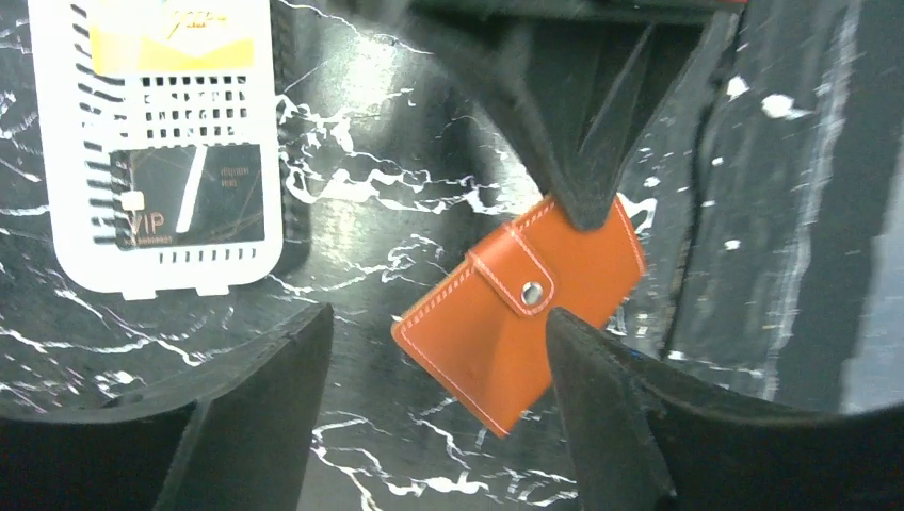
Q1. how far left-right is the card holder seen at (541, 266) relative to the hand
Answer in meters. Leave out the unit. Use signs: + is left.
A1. -0.039

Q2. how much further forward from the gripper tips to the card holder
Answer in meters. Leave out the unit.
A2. 0.029

